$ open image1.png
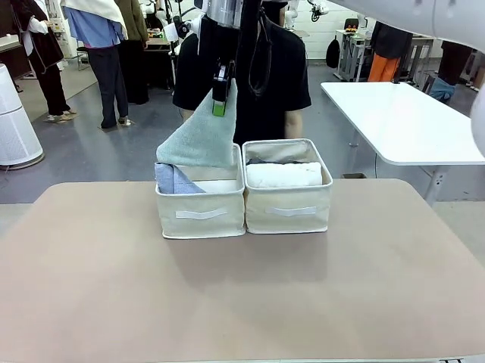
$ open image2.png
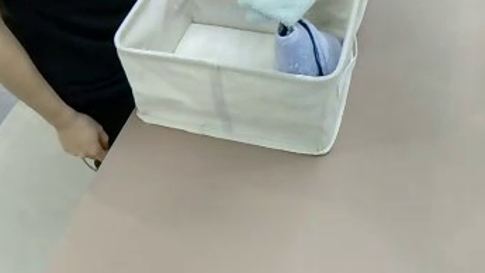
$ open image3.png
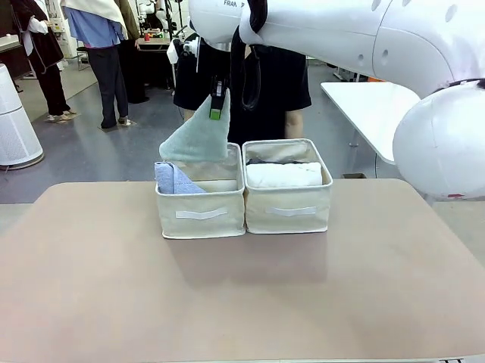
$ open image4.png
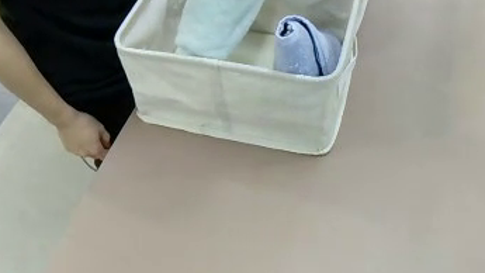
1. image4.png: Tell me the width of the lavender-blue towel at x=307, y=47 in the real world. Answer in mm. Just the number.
61
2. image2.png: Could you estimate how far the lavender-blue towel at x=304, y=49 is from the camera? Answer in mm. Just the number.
549
